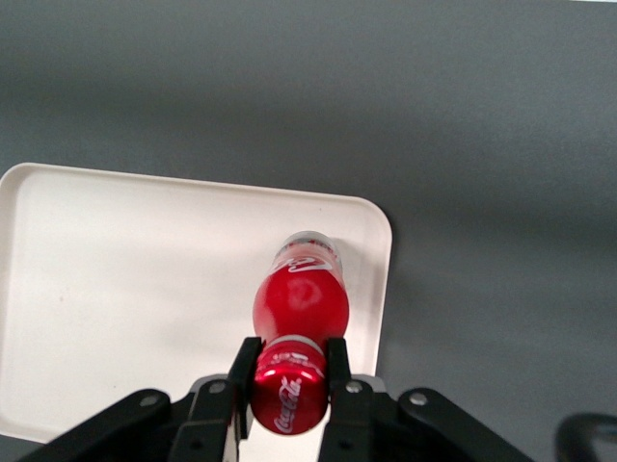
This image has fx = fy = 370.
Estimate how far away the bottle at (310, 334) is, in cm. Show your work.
Real size ≈ 3.6 cm
Opposite edges: (256, 333), (343, 335)
Size in the image = √((343 − 256)² + (335 − 333)²) = 87 px
Depth = focal length × real size / size in the image = 370 × 3.6 / 87 = 15.3 cm
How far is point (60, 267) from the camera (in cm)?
35.5
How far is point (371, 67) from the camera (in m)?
0.322
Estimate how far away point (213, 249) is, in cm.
33.9
